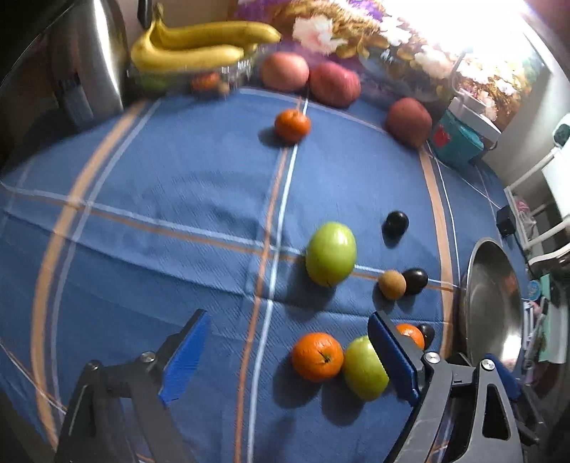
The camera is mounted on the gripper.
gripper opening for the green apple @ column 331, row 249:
3.8 centimetres
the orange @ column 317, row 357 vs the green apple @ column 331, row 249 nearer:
the orange
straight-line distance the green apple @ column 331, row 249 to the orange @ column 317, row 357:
7.5 centimetres
